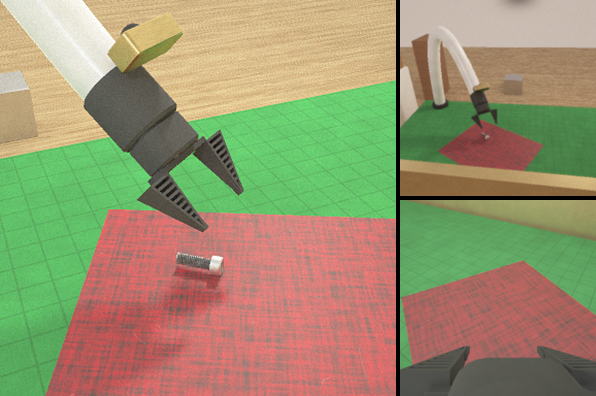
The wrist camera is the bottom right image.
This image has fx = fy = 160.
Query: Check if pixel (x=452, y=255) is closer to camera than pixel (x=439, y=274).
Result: No
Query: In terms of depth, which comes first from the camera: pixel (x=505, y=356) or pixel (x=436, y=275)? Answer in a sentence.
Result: The nearer to the camera, of pixel (x=505, y=356) and pixel (x=436, y=275), is pixel (x=505, y=356).
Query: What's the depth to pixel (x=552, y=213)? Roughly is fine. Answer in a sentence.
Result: Looking through the camera, pixel (x=552, y=213) is about 20 inches away.
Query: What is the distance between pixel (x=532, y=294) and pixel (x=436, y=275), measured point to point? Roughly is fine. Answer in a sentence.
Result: The Euclidean distance from pixel (x=532, y=294) to pixel (x=436, y=275) measures 8 inches.
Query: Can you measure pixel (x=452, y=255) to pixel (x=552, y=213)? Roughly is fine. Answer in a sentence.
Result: A string stretched from pixel (x=452, y=255) to pixel (x=552, y=213) would measure 14 inches.
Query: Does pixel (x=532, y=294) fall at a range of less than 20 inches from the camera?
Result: Yes
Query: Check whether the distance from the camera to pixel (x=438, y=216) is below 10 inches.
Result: No
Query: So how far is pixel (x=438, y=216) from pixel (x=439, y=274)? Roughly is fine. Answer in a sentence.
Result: Taking depth into account, pixel (x=438, y=216) and pixel (x=439, y=274) are 17 inches apart.
